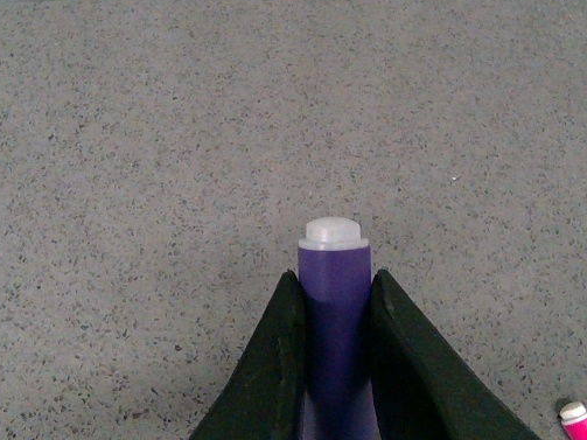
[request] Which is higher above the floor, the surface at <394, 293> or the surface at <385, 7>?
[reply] the surface at <394, 293>
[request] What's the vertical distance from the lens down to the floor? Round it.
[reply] 24 cm
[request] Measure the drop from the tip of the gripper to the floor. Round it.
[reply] 15 cm
